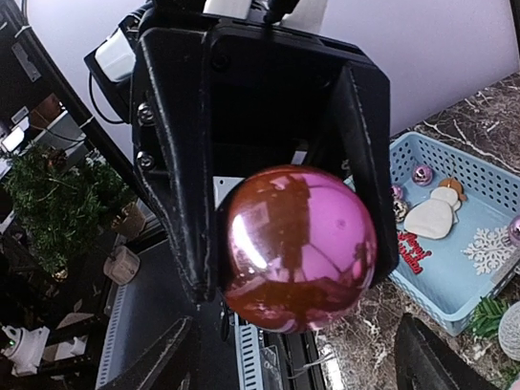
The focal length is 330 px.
Is the basket at (449, 289) on the left-hand side of the gripper?
A. No
B. Yes
A.
would the basket at (449, 289) travel farther from the camera or closer to it on its way to the ball at (302, 232)?
A. farther
B. closer
B.
Tell me whether the basket at (449, 289) is left or right of the ball at (302, 232) in the image.
A. right
B. left
A.
